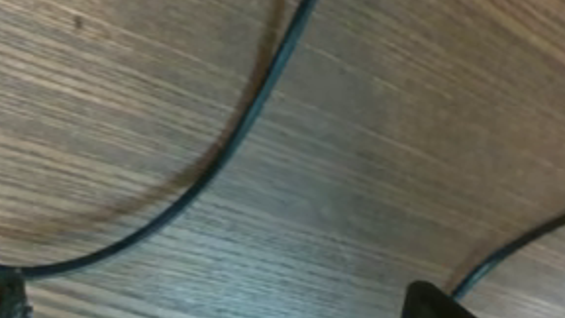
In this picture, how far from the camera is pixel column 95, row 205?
Roughly 166 mm.
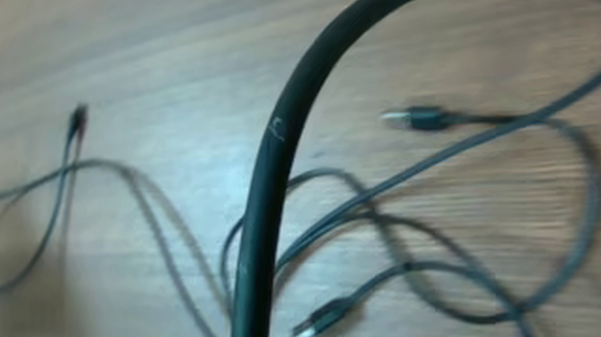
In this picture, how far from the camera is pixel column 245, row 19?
Roughly 389 mm.
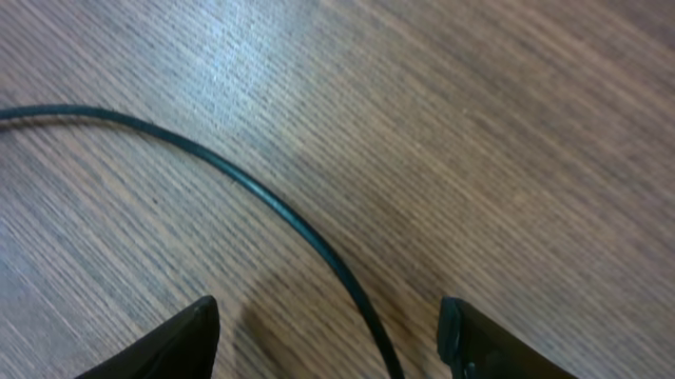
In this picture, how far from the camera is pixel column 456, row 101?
Roughly 105 mm.
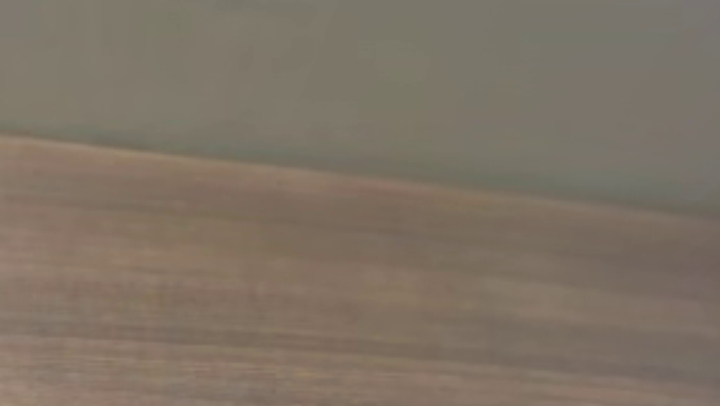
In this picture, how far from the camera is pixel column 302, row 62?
Roughly 613 mm.
